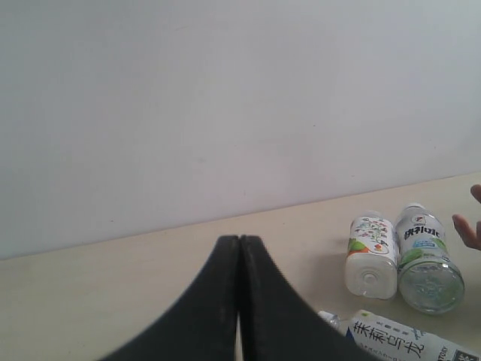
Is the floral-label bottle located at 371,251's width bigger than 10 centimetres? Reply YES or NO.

NO

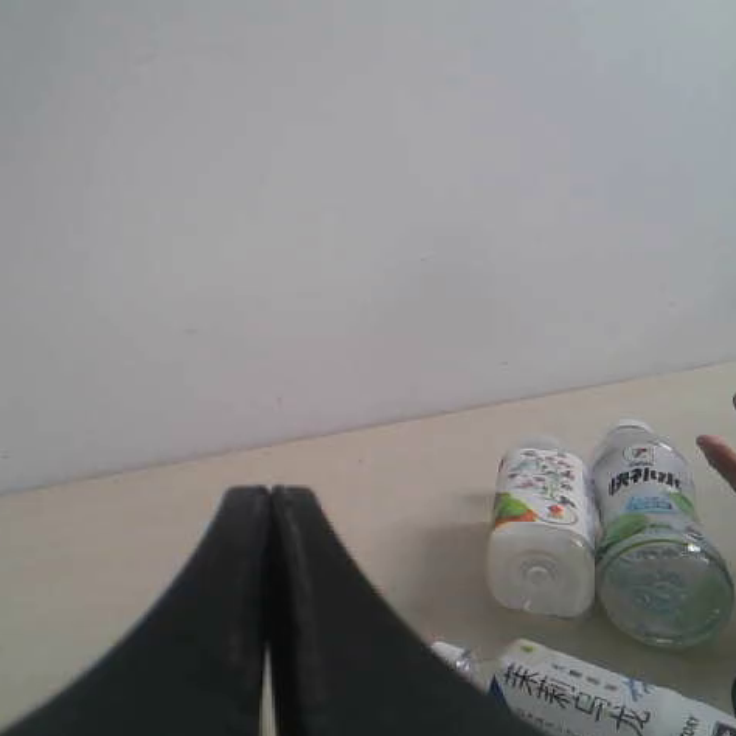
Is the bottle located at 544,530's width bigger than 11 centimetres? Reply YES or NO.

NO

